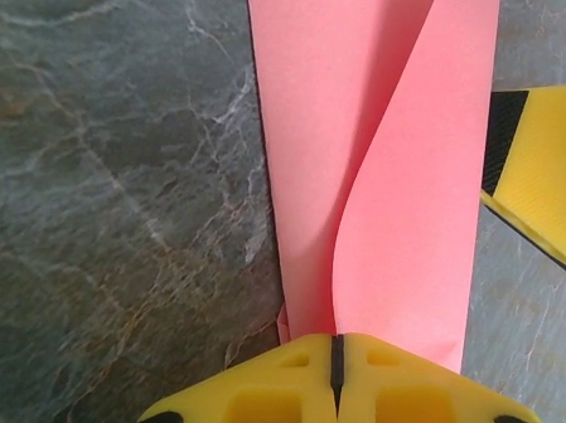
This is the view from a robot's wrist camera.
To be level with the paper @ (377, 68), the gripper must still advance 0.028m.
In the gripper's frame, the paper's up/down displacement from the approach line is 0.049m up.
